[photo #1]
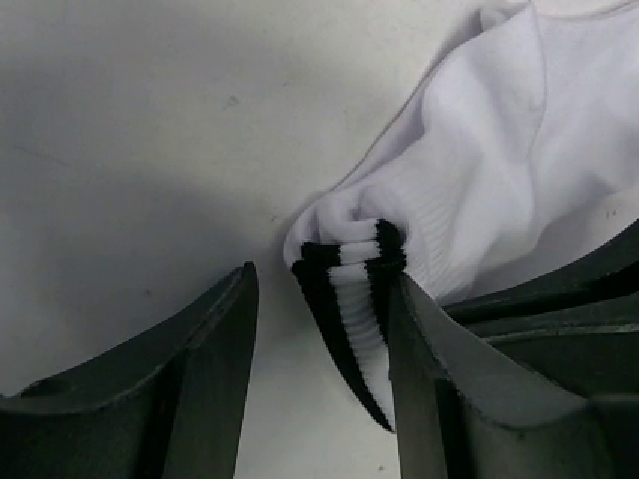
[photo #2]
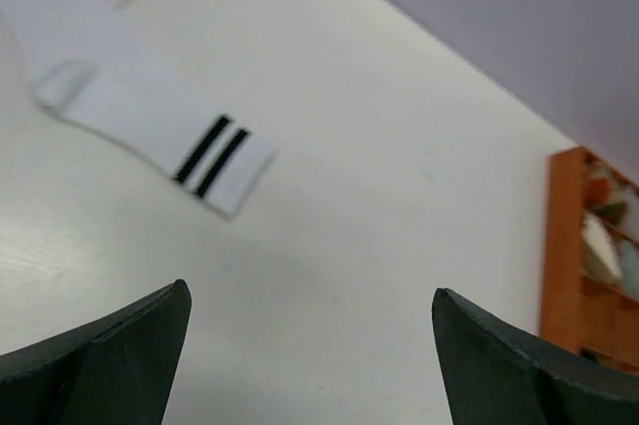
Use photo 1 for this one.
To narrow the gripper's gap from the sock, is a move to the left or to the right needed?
Right.

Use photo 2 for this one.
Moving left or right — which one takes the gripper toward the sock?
Left.

